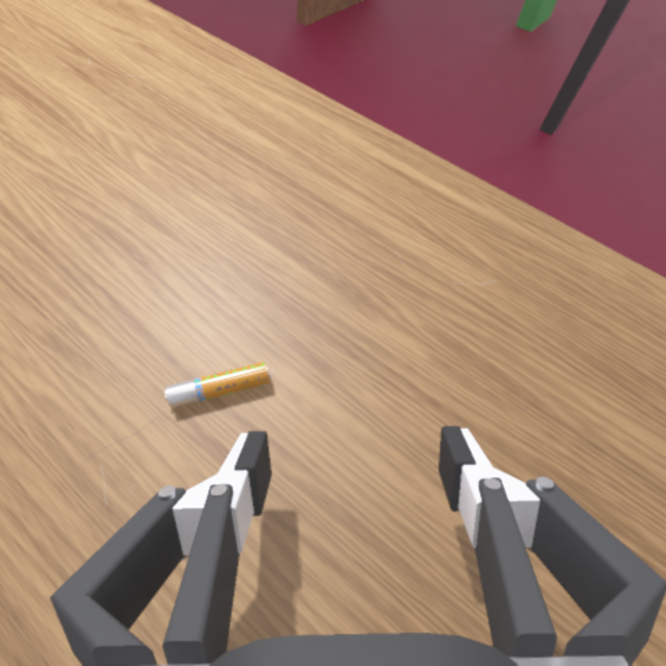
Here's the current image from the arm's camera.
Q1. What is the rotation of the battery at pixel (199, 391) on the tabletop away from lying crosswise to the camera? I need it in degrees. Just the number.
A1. 17

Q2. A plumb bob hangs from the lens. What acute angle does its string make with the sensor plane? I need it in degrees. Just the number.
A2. 59

